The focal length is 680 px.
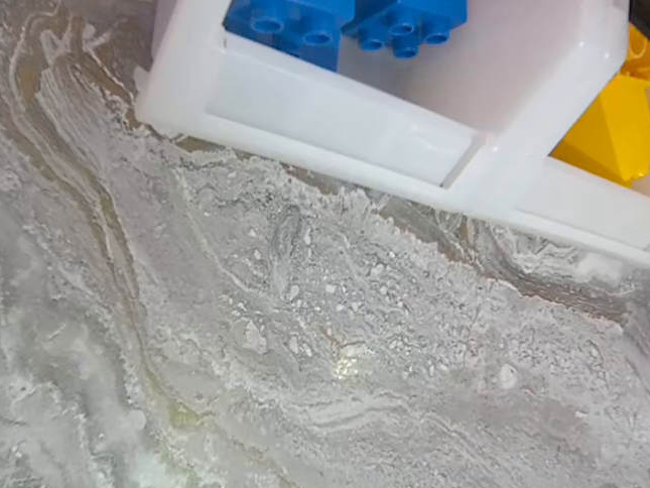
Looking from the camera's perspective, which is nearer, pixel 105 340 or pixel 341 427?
pixel 105 340

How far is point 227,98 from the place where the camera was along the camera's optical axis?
183 millimetres

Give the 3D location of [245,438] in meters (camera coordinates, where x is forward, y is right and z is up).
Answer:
(0.218, -0.026, -0.060)

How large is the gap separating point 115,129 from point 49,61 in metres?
0.02

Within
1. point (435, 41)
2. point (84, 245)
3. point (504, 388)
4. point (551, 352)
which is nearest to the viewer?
point (84, 245)

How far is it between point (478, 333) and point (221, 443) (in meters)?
0.12

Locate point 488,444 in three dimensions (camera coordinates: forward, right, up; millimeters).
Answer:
(281, 68, -79)

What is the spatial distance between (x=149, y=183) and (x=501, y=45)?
0.397ft

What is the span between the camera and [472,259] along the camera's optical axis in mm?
283

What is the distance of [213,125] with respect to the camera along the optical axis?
0.19 m

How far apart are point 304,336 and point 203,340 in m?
0.04

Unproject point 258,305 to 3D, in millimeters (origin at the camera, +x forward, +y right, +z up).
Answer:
(225, -22, -20)

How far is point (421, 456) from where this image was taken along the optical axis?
0.852 ft

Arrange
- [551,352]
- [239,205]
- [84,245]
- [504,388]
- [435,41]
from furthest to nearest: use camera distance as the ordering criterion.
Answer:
[551,352] → [504,388] → [435,41] → [239,205] → [84,245]

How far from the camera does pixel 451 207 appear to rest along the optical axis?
0.24m

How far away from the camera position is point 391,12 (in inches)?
9.11

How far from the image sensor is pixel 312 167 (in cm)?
20.8

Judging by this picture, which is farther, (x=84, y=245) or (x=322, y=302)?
(x=322, y=302)

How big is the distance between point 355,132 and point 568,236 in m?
0.11

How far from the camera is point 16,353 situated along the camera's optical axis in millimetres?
182

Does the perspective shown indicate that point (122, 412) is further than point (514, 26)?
No

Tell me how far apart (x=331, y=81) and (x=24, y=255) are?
0.10 meters

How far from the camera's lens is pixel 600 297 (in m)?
0.33
